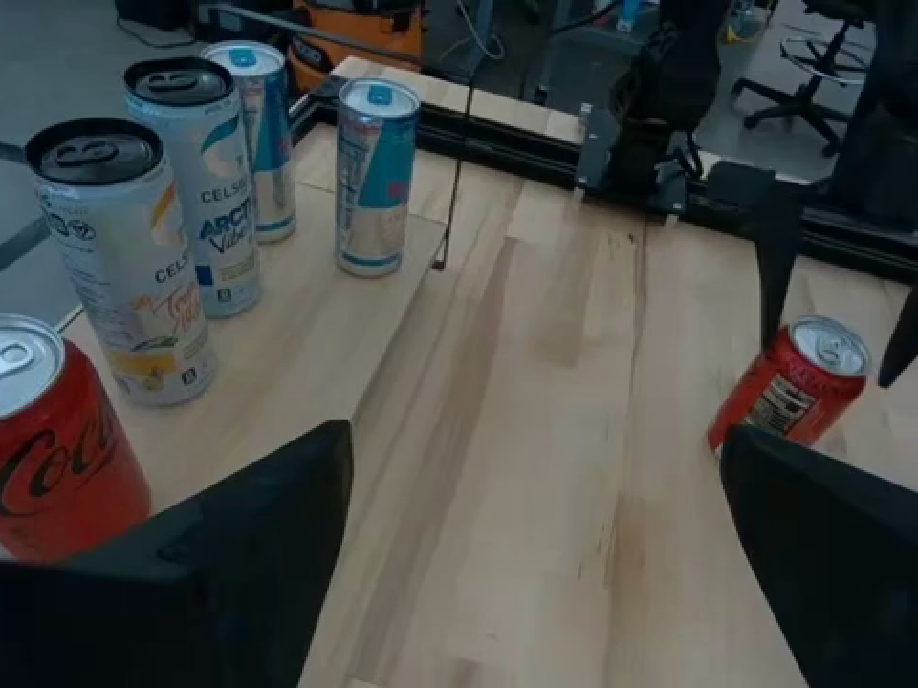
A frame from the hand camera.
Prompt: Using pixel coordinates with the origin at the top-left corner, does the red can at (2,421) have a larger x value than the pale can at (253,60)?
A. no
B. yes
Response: A

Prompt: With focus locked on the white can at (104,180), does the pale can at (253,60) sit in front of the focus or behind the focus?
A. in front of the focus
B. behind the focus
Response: B

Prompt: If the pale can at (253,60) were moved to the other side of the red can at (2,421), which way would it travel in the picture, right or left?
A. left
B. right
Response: A

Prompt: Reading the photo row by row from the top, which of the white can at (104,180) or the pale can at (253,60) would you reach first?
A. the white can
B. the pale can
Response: B

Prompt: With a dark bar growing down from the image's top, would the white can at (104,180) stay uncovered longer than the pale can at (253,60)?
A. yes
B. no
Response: A

